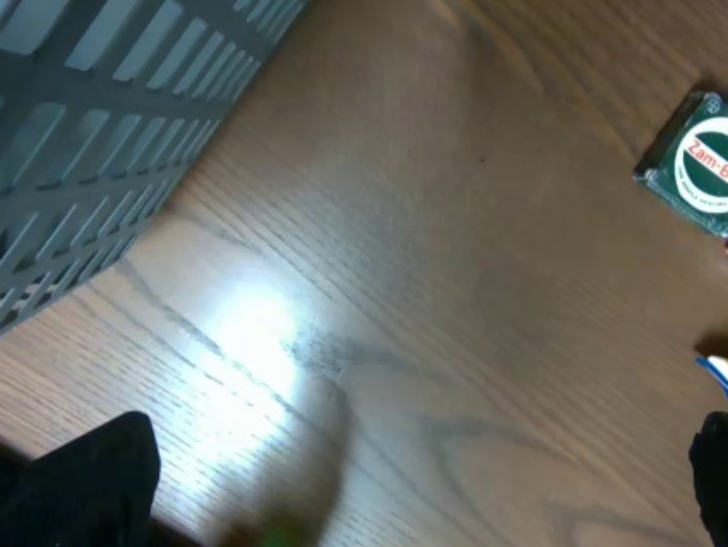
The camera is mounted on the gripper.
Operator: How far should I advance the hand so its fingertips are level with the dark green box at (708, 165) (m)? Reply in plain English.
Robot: For the fingertips to be even with the dark green box at (708, 165), the arm must advance 0.246 metres.
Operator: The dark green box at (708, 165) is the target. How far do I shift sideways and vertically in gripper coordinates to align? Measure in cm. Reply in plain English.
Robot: To center the dark green box at (708, 165) on the tool axis, the gripper moves 17.0 centimetres to the right and 2.7 centimetres down.
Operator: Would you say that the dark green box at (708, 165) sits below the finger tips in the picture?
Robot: No.
